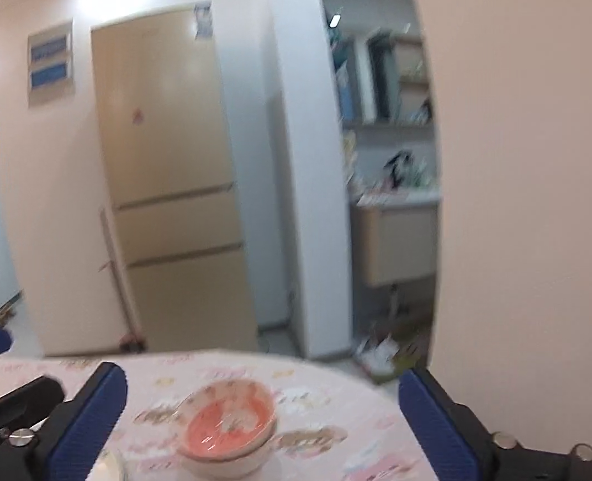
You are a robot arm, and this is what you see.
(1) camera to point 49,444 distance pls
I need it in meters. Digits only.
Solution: 0.05
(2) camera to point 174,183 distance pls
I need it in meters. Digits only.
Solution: 1.27
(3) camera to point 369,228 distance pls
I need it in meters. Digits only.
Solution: 1.61
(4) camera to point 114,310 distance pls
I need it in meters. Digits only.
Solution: 1.75
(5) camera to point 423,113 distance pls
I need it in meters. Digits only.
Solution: 1.98
